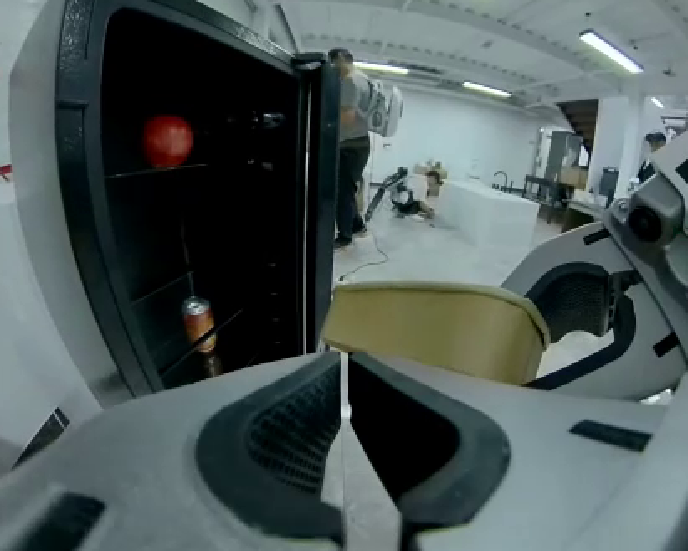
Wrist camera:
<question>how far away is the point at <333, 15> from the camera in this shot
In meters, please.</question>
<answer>2.48 m</answer>
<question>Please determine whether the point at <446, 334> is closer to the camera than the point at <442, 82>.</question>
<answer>yes</answer>
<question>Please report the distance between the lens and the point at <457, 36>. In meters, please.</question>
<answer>2.61 m</answer>
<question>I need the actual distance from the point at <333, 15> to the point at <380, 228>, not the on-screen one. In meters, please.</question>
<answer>3.23 m</answer>
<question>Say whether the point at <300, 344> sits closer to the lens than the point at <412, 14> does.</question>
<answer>yes</answer>
